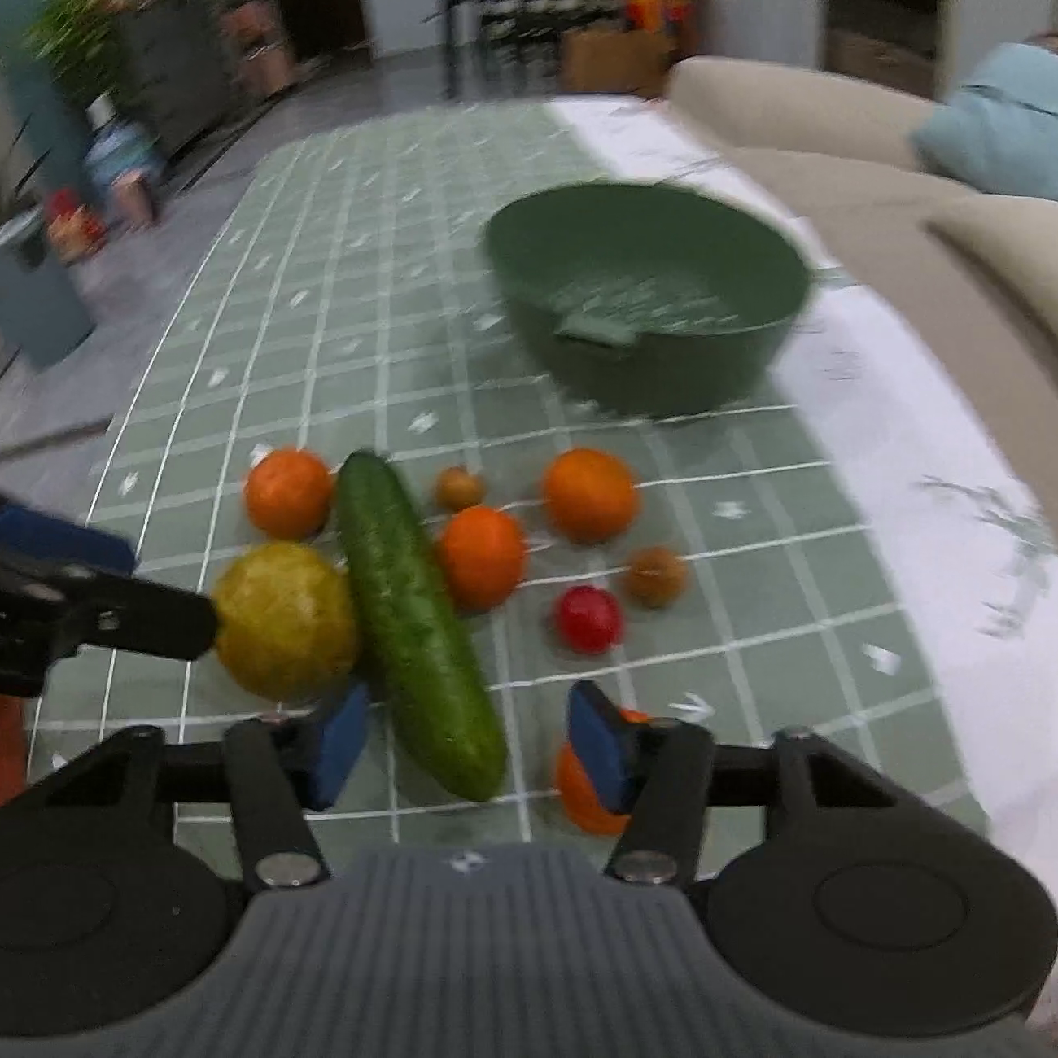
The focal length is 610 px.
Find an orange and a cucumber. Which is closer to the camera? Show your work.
Orange: at (588, 487), depth ≈ 26.1 cm
Cucumber: at (443, 718), depth ≈ 20.6 cm
Comparison: 20.6 < 26.1
Closer to the camera: cucumber
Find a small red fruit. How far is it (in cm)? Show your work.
Position in the image: (588, 615)
Edges: (589, 586), (589, 654)
Size in the image = 654 - 586 = 68 px
Actual size ≈ 2.8 cm
Distance from the camera = focal length · actual size / size in the image = 610 · 2.8 / 68 = 25.1 cm
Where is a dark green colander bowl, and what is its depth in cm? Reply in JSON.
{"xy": [656, 299], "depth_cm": 39.3}
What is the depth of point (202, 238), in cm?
165.1
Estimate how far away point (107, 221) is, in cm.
194.0
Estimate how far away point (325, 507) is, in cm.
29.5
